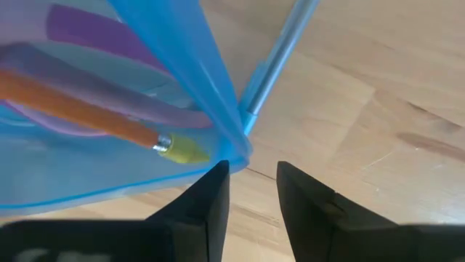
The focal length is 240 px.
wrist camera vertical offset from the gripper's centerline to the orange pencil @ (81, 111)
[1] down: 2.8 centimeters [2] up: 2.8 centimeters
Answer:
2
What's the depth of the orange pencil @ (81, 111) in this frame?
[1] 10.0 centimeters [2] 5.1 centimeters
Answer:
1
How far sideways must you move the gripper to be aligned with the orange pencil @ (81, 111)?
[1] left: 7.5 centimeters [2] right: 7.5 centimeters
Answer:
1
